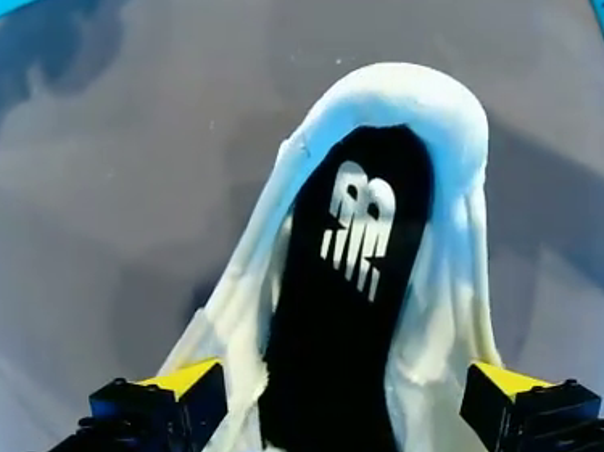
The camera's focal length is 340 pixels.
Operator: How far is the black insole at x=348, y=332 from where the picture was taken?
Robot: Around 14.9 cm
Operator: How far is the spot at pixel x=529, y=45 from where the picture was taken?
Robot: Around 20.3 cm
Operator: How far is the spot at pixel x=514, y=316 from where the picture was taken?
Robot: Around 19.3 cm
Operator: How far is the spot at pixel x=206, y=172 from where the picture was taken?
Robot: Around 18.6 cm
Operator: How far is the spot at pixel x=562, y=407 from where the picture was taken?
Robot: Around 5.3 cm
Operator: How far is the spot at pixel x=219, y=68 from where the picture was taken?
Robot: Around 18.9 cm
